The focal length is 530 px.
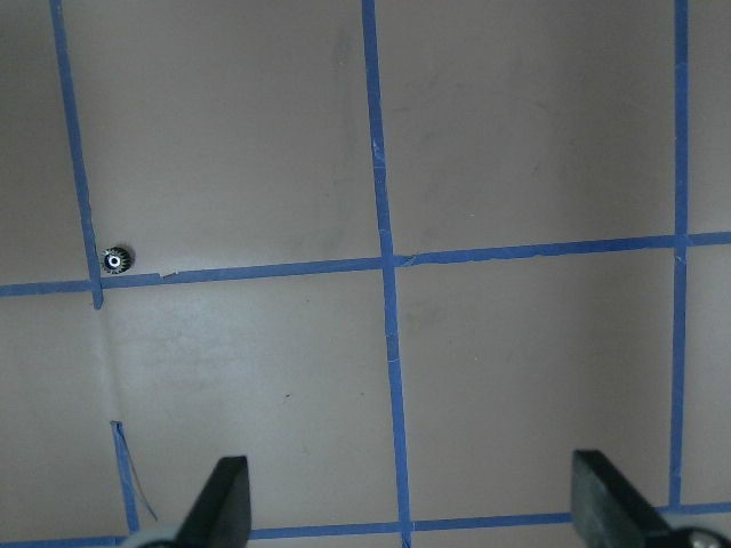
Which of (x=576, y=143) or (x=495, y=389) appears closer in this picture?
(x=576, y=143)

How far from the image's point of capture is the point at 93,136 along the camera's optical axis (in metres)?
0.429

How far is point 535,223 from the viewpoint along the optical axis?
1.415 feet

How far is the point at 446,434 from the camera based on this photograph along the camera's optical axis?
46.2 cm

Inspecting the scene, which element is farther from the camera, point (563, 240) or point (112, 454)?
point (112, 454)

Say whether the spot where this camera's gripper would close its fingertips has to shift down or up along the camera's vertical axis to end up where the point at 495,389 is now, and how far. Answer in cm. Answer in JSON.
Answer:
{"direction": "down", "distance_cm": 4.1}

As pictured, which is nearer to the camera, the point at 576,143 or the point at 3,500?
the point at 576,143

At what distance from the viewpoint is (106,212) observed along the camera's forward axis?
0.439 m

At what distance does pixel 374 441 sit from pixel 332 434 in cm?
3.6

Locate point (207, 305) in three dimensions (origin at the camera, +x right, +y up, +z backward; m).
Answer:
(-0.136, -0.026, -0.449)

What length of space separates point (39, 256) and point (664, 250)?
51.8cm

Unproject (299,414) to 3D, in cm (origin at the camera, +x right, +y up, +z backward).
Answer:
(-5.9, -12.3, -46.2)

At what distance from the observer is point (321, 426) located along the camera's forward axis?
46.3 cm

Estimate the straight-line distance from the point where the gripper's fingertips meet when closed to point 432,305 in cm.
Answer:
28.9

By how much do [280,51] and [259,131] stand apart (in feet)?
0.208

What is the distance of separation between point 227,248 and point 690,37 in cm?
39.9

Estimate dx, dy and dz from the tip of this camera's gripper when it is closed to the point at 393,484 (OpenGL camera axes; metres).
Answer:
(0.011, -0.129, -0.310)

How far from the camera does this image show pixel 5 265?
448 millimetres

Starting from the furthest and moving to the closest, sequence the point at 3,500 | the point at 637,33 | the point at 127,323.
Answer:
the point at 3,500
the point at 127,323
the point at 637,33

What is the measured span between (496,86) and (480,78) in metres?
0.014

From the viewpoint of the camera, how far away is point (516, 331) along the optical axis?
0.446 meters

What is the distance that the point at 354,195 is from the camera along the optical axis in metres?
0.431

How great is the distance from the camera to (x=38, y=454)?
474mm

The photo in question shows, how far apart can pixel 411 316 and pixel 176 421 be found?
22.6 centimetres

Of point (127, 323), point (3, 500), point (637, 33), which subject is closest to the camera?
point (637, 33)

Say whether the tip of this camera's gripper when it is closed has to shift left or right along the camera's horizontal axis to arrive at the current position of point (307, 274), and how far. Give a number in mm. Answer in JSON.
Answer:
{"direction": "left", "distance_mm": 62}

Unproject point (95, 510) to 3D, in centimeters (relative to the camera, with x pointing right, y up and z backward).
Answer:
(-24.8, -21.6, -48.1)
